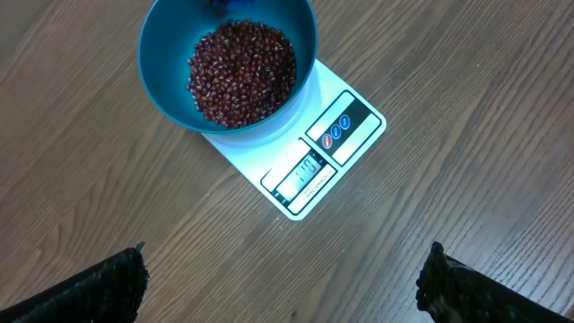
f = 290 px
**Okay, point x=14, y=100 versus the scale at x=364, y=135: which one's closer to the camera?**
It looks like the scale at x=364, y=135 is nearer.

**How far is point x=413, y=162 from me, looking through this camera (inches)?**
I'd say 12.7 in.

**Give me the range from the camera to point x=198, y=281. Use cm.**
About 33.3 cm from the camera.

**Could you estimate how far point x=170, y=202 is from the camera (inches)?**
Roughly 13.8 in.

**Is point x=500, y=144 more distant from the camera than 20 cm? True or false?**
True

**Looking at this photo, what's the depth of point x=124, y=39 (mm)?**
About 396 mm.

